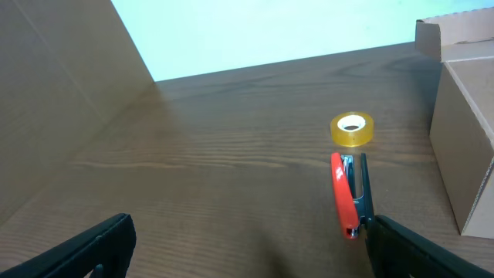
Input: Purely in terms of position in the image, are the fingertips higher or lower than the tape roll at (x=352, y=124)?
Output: Lower.
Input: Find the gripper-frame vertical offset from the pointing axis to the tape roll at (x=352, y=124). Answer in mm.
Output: 60 millimeters down.
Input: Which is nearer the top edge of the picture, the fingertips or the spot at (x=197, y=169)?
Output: The spot at (x=197, y=169).
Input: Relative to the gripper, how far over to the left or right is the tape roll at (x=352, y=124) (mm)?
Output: 142 millimeters to the right.
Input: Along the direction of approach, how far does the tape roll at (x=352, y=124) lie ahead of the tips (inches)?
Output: 9.7 inches.
